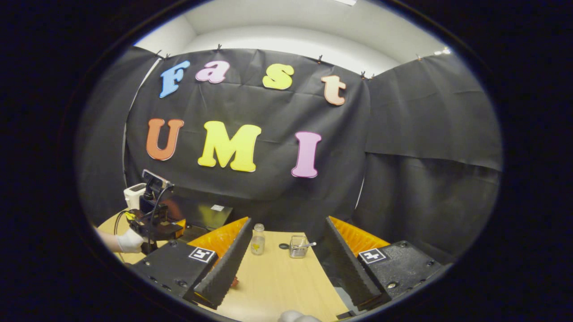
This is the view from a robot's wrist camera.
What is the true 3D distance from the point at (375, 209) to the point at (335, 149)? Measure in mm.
501

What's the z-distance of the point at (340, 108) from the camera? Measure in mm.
845

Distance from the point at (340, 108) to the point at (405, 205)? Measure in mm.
778

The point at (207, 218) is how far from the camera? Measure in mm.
458

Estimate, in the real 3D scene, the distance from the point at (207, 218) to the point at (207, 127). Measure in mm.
587

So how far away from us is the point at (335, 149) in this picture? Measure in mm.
875

